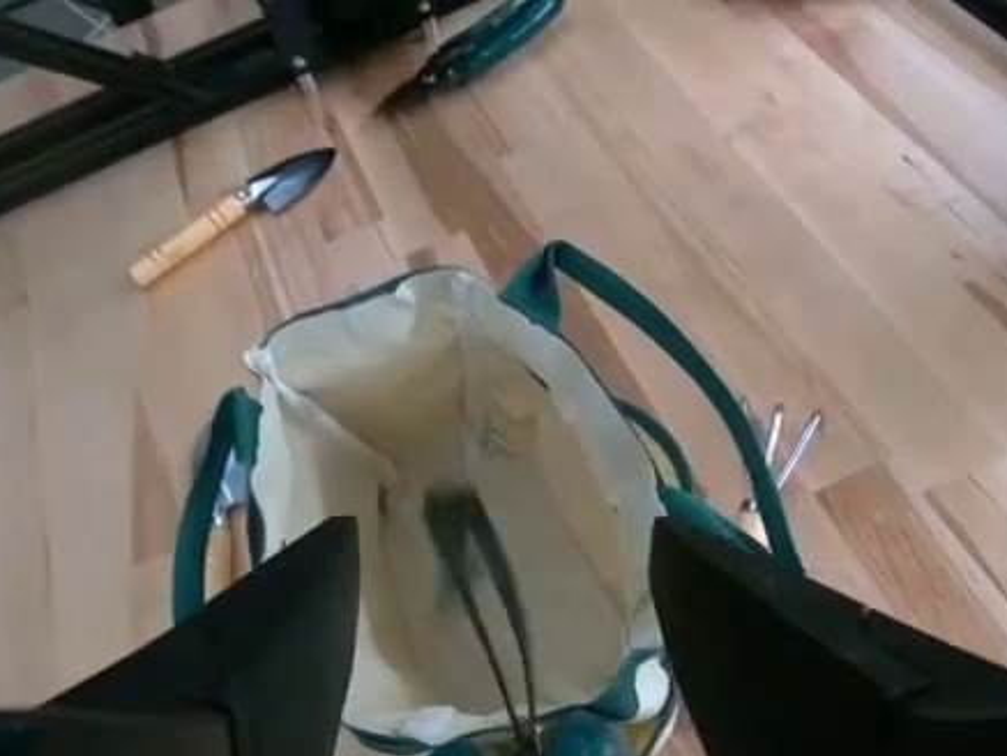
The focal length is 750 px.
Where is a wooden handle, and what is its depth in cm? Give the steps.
Position in the image: (226, 215)
Opposite edges: (134, 279), (240, 203)
Size in the image = sqrt((240 - 134)**2 + (279 - 203)**2) = 130 px
Real size ~ 9.4 cm
Depth = focal length * real size / size in the image = 750 * 9.4 / 130 = 54.2 cm
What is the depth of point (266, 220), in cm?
54.0
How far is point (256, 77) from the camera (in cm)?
59.6
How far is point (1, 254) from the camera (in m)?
0.586
